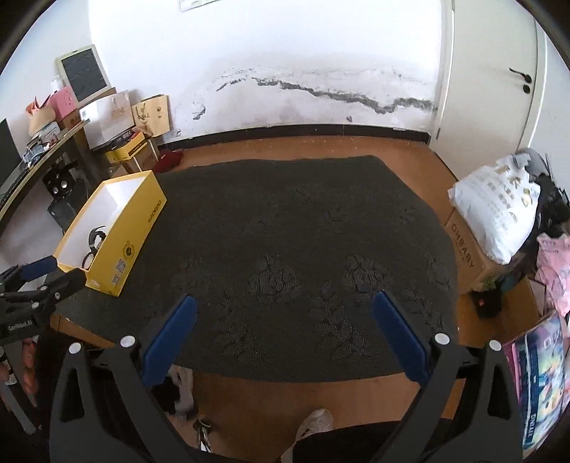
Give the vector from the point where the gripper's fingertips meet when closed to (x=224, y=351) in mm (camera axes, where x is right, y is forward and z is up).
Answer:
(-96, 165, -146)

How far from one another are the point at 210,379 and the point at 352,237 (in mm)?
709

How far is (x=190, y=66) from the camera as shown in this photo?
1179 mm

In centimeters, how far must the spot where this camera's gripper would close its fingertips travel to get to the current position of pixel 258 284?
25.0

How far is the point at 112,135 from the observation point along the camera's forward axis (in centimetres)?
110.9

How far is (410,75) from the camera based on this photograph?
115.0 centimetres

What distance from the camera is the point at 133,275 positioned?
0.394 metres

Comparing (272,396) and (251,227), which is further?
(272,396)

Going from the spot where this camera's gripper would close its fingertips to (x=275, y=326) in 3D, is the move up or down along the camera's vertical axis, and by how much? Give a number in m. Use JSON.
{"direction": "down", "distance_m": 0.108}

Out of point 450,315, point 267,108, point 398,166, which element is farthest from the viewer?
point 267,108

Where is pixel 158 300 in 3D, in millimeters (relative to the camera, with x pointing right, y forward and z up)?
(-245, 355, -128)

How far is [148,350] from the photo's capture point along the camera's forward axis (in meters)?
0.062

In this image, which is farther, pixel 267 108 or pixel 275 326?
pixel 267 108

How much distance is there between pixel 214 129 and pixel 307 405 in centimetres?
191.7

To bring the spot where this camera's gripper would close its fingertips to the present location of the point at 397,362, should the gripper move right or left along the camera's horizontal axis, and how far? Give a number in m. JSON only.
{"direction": "right", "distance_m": 0.167}

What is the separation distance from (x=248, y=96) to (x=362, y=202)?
142.6cm

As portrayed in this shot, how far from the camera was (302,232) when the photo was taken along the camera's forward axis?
1.434 ft

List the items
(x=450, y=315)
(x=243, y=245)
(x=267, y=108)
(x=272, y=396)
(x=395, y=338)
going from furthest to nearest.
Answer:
1. (x=267, y=108)
2. (x=272, y=396)
3. (x=243, y=245)
4. (x=450, y=315)
5. (x=395, y=338)

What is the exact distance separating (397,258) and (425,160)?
146.2 centimetres

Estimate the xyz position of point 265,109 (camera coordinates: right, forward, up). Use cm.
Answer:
(-15.6, 150.4, 96.4)

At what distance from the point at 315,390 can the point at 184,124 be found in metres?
2.015

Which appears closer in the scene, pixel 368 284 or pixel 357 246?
pixel 368 284

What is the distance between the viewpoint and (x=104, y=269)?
320mm

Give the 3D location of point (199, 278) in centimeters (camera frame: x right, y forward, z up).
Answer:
(-16.3, 38.3, -8.5)

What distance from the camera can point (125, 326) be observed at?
31.5 centimetres

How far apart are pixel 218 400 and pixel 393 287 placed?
705 mm

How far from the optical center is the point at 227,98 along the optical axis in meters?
1.421
